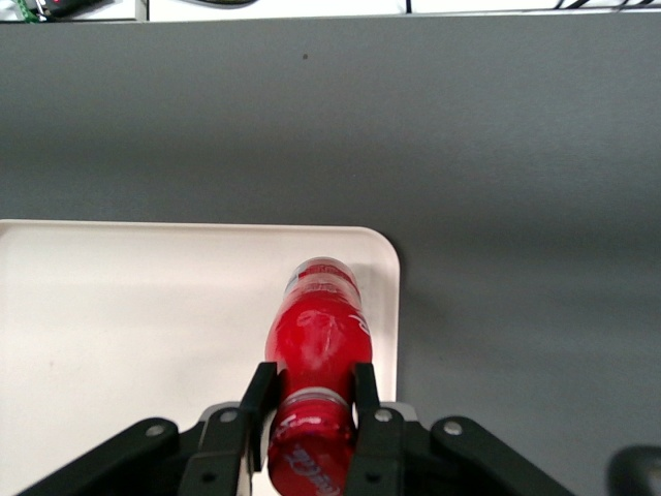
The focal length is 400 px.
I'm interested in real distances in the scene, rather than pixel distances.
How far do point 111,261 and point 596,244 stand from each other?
1.350ft

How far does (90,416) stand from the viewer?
0.347 meters

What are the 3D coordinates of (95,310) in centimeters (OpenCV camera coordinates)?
(-21.1, 5.5, 34.8)

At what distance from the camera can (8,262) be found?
1.158 ft

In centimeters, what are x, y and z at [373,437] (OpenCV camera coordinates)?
(0.9, 4.7, 9.8)

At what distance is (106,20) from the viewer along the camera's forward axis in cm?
36.2

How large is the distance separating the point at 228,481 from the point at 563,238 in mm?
325

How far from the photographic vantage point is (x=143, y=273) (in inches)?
13.58

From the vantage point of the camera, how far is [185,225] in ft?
1.123

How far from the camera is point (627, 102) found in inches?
12.71

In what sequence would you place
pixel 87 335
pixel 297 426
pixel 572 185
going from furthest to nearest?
pixel 87 335, pixel 572 185, pixel 297 426

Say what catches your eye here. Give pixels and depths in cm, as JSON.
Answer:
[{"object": "bottle", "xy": [315, 330], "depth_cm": 15.2}, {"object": "tray", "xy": [133, 330], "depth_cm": 34.5}]

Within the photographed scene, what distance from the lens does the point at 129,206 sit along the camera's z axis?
34.7 cm

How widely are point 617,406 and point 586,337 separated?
0.061m

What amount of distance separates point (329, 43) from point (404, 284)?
21.4 centimetres

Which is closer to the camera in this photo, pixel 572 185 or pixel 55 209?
pixel 572 185

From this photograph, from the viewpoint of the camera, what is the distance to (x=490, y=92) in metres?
0.329
